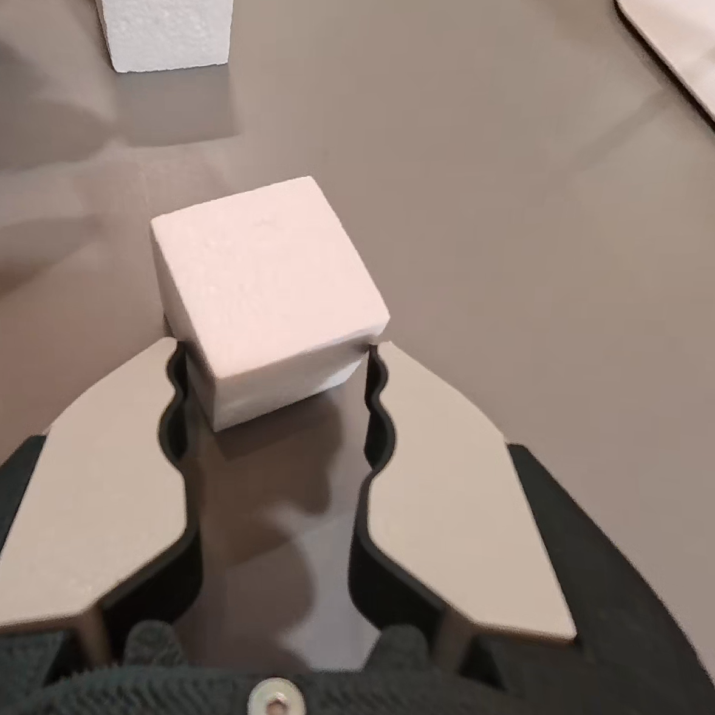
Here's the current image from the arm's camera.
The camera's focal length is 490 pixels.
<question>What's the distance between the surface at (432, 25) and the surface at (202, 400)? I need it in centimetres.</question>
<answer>approx 22.1 cm</answer>
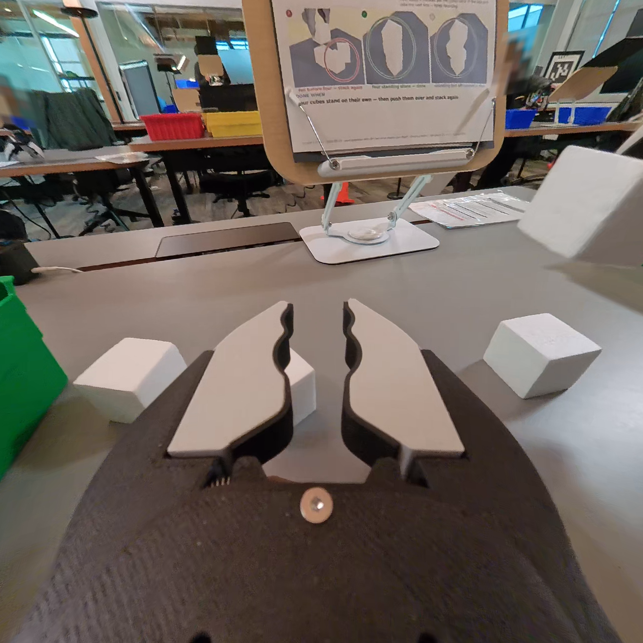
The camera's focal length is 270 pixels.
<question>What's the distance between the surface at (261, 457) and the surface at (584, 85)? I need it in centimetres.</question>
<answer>approx 312.9 cm</answer>
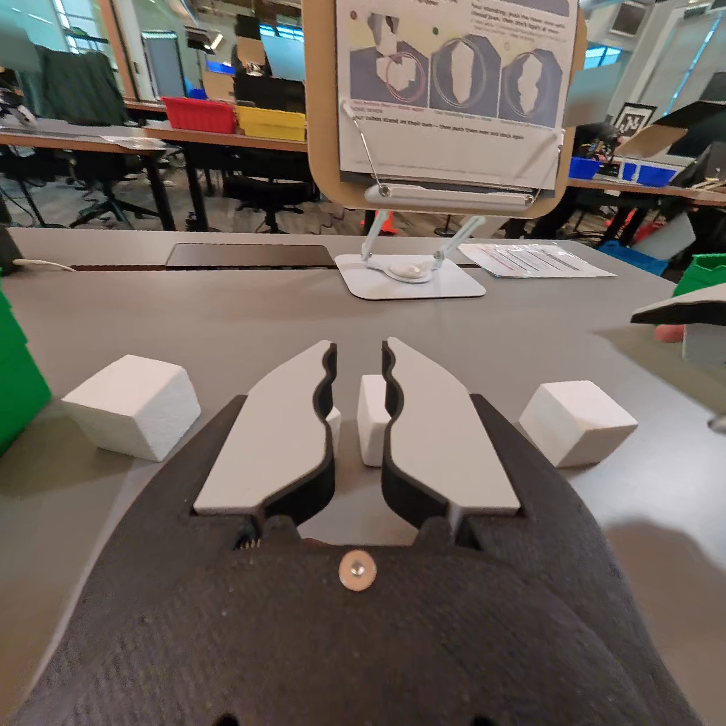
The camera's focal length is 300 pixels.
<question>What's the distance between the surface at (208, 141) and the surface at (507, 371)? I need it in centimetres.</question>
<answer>approx 158.2 cm</answer>
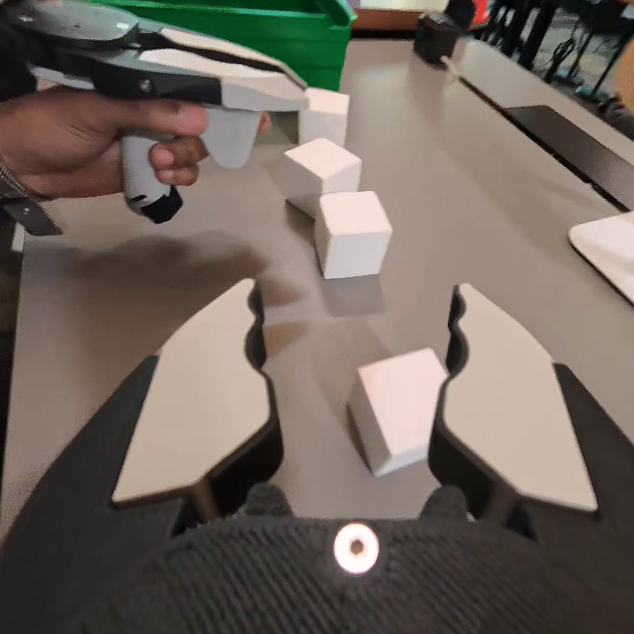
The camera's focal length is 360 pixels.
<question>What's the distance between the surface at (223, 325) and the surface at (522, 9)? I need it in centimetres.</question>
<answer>approx 278.3 cm</answer>
